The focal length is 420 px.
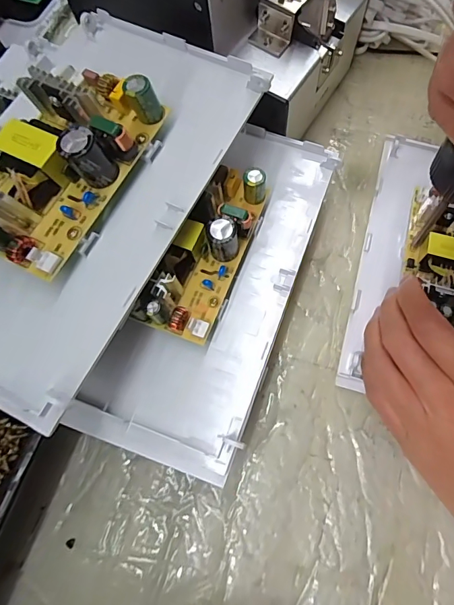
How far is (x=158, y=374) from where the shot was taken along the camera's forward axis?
0.773ft

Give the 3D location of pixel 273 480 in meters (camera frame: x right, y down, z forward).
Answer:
(0.029, 0.097, 0.261)

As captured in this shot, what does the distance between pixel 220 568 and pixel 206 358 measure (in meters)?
0.110

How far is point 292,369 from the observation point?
0.895 ft

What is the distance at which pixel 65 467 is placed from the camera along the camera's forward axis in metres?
0.274

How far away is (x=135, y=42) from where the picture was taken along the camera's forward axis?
23.0 centimetres

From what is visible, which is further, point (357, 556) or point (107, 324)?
point (357, 556)

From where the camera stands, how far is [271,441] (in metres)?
0.266

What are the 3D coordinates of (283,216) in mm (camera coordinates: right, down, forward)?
(36, -55, 256)

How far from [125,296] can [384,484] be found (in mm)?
182

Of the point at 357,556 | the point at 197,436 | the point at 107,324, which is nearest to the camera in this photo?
the point at 107,324

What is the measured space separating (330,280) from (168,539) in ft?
0.566

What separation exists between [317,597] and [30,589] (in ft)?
0.478

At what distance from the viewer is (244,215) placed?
8.85 inches

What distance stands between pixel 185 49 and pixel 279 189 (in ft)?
0.332

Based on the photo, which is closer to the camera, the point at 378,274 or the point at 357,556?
the point at 357,556

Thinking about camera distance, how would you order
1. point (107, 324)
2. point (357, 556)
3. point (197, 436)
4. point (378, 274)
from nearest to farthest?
point (107, 324)
point (197, 436)
point (357, 556)
point (378, 274)

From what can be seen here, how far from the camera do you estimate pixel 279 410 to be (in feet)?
0.882

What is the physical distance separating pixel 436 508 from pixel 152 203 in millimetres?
230

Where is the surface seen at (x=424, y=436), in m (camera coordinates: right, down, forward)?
(0.107, 0.070, 0.228)

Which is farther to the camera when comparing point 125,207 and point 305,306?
point 305,306

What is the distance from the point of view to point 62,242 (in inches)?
7.69

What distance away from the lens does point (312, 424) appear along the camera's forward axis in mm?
266
